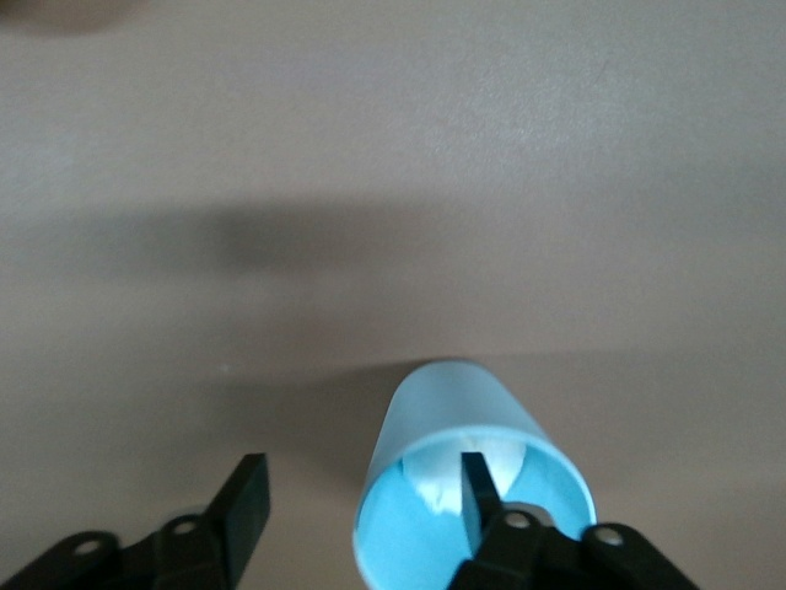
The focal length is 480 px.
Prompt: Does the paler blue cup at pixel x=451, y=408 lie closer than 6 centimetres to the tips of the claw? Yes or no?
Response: yes

